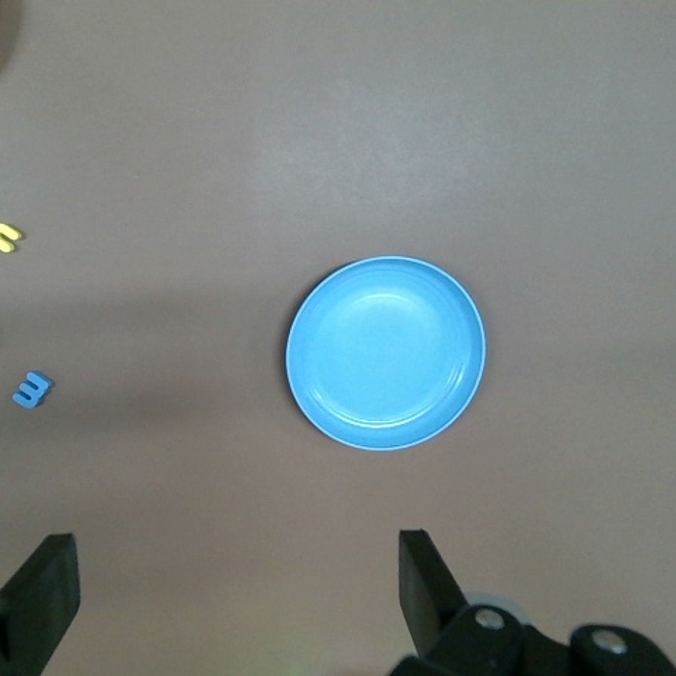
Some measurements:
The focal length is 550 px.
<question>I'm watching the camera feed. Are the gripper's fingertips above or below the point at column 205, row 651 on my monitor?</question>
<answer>Above</answer>
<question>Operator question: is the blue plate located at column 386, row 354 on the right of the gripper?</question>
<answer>Yes</answer>
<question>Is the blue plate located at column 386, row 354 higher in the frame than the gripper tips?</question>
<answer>Yes</answer>
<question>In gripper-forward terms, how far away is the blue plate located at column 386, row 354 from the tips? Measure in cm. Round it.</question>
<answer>39 centimeters</answer>
